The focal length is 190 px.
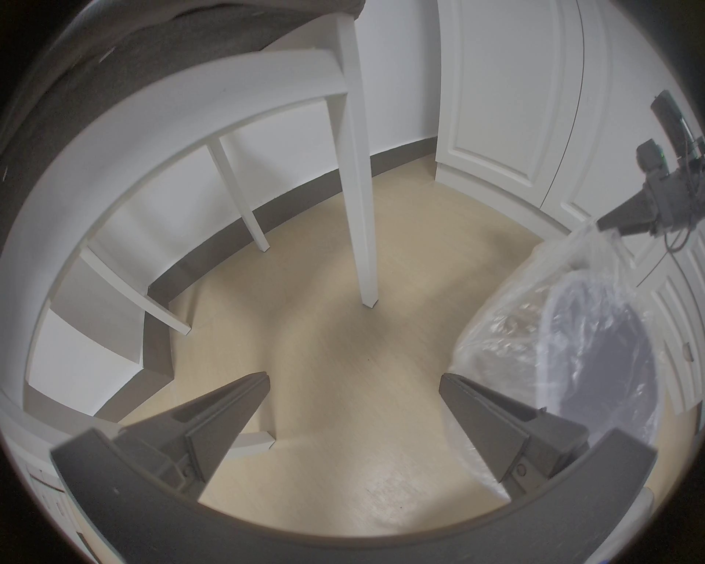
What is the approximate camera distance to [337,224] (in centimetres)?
57.5

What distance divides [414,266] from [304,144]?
49.2 cm

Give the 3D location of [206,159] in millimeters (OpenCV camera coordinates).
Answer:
(-374, -317, 360)

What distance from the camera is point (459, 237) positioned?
1.583 feet

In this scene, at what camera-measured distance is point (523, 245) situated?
43.9 centimetres

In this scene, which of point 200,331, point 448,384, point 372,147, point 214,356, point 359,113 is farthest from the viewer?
point 372,147

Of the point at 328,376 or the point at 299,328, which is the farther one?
the point at 299,328

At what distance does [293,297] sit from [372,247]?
0.815ft

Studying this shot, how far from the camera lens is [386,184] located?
69.4cm

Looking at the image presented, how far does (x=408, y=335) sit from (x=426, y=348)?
0.141 feet

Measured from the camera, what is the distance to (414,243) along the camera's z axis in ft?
1.599

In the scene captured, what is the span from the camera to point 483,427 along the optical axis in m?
0.052

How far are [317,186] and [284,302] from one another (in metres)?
0.429

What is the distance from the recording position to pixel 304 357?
34.8 centimetres

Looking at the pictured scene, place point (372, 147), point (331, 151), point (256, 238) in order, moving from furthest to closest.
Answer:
point (372, 147) → point (331, 151) → point (256, 238)

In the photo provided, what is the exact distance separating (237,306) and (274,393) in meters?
0.245

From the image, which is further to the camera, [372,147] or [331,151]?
[372,147]

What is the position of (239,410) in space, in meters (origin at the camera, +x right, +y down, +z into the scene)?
(-0.048, 0.054, 0.064)

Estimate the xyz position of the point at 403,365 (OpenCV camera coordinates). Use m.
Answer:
(0.091, 0.147, 0.318)

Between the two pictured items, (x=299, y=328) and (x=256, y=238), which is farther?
(x=256, y=238)

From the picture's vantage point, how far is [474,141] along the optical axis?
0.442 meters

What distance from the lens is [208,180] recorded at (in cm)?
39.4

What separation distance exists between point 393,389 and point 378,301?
17.8 centimetres
